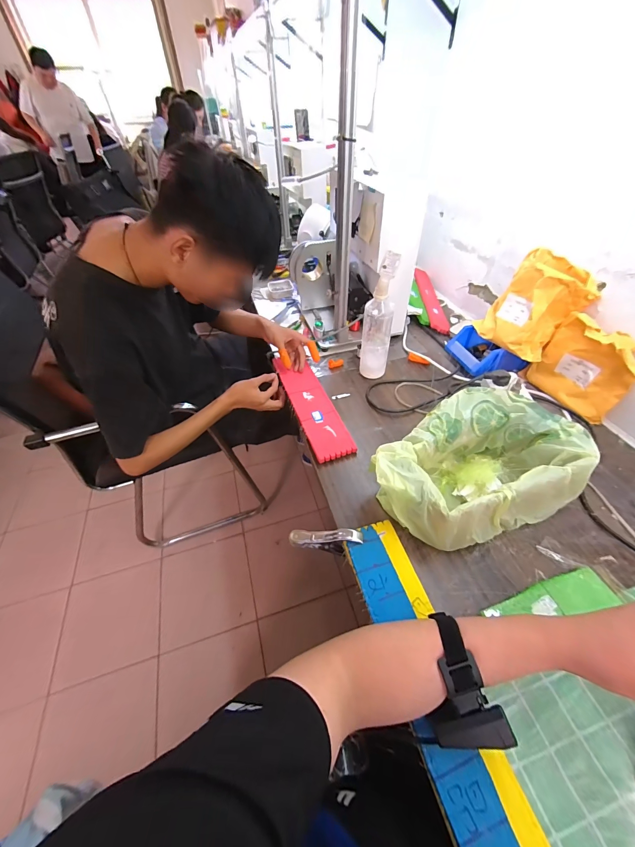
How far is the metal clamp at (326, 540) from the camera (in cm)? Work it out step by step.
Edges: (289, 541), (363, 541)
True size ~ 11.7 cm
Size in pixels = 363 - 289 = 74 px
Focal length ~ 310 px
Depth = focal length * true size / size in pixels = 310 * 11.7 / 74 = 49.0 cm
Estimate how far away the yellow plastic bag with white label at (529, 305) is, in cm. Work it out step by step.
Edges: (571, 262), (503, 349)
True size ~ 23.1 cm
Size in pixels = sqrt((571 - 503)**2 + (349 - 262)**2) = 110 px
Depth = focal length * true size / size in pixels = 310 * 23.1 / 110 = 65.1 cm
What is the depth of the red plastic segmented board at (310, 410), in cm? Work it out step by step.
Edges: (279, 358), (330, 461)
True size ~ 25.4 cm
Size in pixels = sqrt((330 - 279)**2 + (461 - 358)**2) = 115 px
Depth = focal length * true size / size in pixels = 310 * 25.4 / 115 = 68.5 cm
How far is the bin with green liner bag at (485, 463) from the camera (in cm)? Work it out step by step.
Edges: (412, 535), (571, 420)
True size ~ 31.2 cm
Size in pixels = sqrt((571 - 412)**2 + (535 - 420)**2) = 196 px
Depth = focal length * true size / size in pixels = 310 * 31.2 / 196 = 49.3 cm
